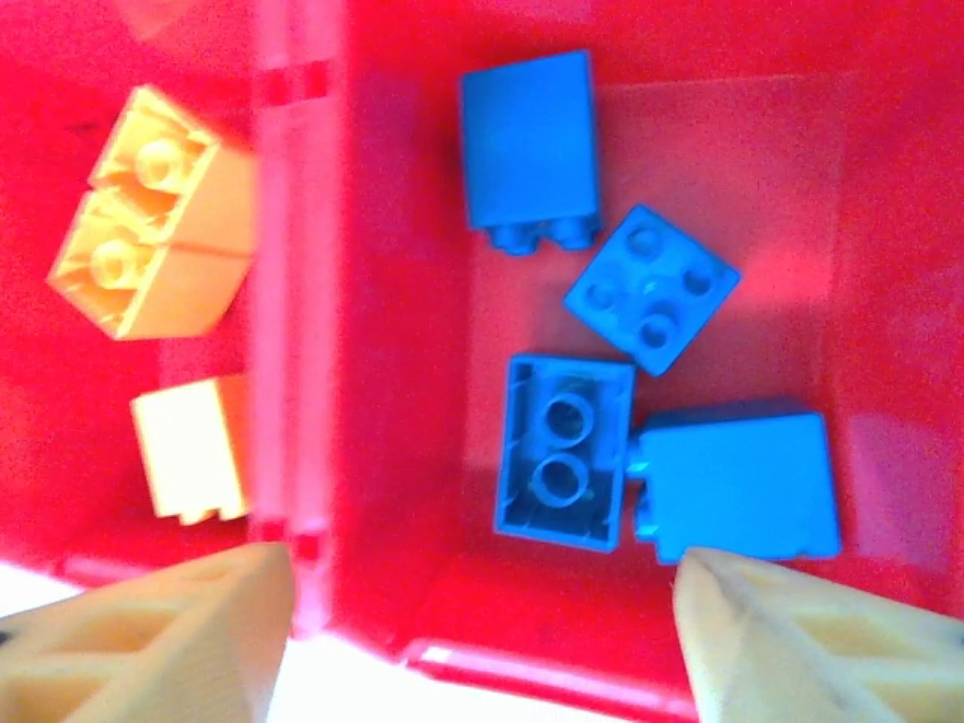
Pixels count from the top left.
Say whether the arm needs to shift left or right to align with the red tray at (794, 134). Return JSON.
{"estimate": "right"}

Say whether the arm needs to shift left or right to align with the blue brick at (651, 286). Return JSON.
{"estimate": "right"}

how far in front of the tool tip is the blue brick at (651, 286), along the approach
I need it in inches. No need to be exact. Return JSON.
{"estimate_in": 3}

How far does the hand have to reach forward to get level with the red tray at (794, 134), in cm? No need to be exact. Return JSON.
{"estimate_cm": 9}

